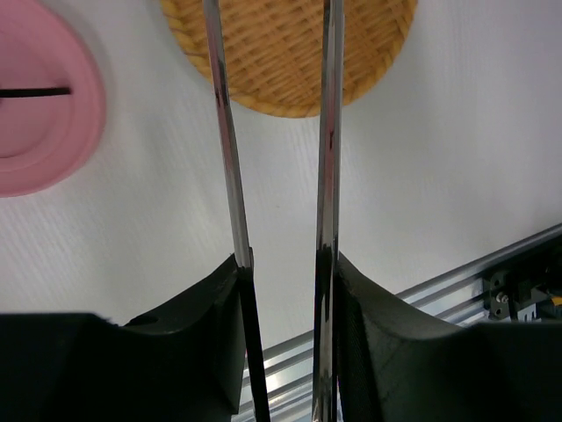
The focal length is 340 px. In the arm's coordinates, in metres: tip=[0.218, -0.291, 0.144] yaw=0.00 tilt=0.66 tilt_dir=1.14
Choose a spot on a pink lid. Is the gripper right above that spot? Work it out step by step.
Pink lid: at (35, 115)
Spot straight below the gripper: (239, 193)
Gap right in the image ≈ -0.122 m
Gap up in the image ≈ 0.061 m
Image right, in the arm's axes = (cos(yaw), sin(yaw)) = (cos(0.00), sin(0.00)) = (1.000, 0.000)
Image up, in the arm's axes = (-sin(yaw), cos(yaw)) = (0.000, 1.000)
Move = gap right * image right + gap up * image up = -0.122 * (1.000, 0.000) + 0.061 * (0.000, 1.000) = (-0.122, 0.061) m
Goal = tip + move = (0.218, -0.291) + (-0.122, 0.061) = (0.096, -0.230) m
Distance to move = sqrt((-0.122)^2 + 0.061^2) = 0.136 m
Lined up (within 0.02 m)? 0.136 >= 0.02, so no
